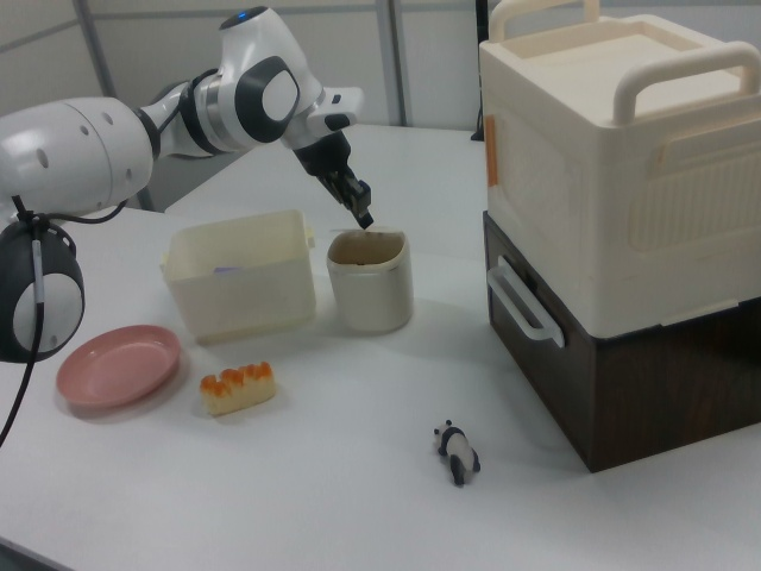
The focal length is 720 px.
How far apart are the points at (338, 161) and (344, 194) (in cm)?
6.4
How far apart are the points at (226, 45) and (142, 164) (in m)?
0.25
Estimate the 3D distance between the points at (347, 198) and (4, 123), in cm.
52.3
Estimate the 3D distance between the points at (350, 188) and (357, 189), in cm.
2.8
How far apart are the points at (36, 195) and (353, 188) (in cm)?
48.8
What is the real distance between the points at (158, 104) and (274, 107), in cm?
15.1
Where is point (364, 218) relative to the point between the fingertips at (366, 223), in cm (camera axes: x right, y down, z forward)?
-0.3, -0.5, -2.4
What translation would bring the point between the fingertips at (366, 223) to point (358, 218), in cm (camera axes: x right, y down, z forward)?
-1.2, -0.5, -2.1
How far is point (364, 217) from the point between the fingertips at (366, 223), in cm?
2.6
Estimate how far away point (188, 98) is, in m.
0.89
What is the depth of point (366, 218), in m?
1.10
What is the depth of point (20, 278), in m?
0.57
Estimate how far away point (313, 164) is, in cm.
101.1
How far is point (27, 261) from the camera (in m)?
0.58
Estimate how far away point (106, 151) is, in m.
0.67
